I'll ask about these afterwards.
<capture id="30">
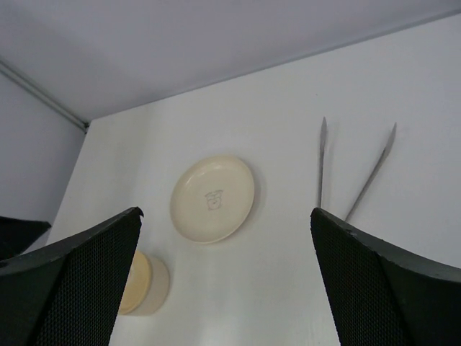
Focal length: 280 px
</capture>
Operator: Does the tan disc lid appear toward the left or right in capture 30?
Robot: left
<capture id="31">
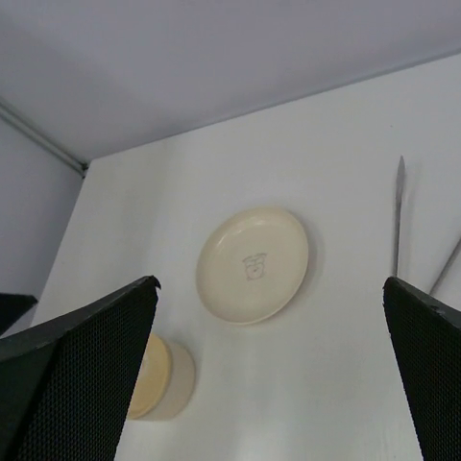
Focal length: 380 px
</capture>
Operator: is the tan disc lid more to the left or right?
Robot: left
